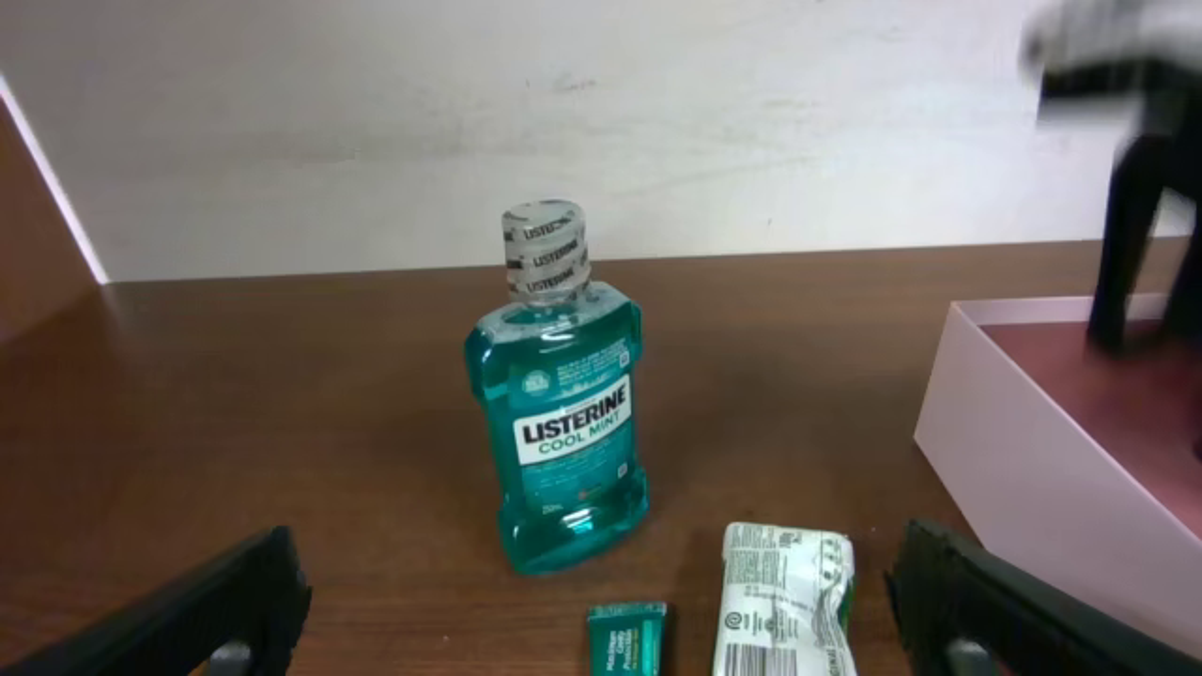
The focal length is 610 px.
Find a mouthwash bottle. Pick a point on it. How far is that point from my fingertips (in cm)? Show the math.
Where the fingertips would meet: pixel (596, 555), depth: about 9.5 cm
Mouthwash bottle: pixel (553, 350), depth: about 23.7 cm
Forward = object depth - fingertip depth = 23.7 - 9.5 = 14.2 cm
Right of the fingertips: about -1.8 cm
Down from the fingertips: about -2.9 cm
Total distance = sqrt(forward^2 + right^2 + down^2) = sqrt(14.2^2 + (-1.8)^2 + (-2.9)^2) = 14.6 cm
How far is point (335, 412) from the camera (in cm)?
42.3
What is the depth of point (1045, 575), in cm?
24.9
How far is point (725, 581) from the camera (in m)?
0.254
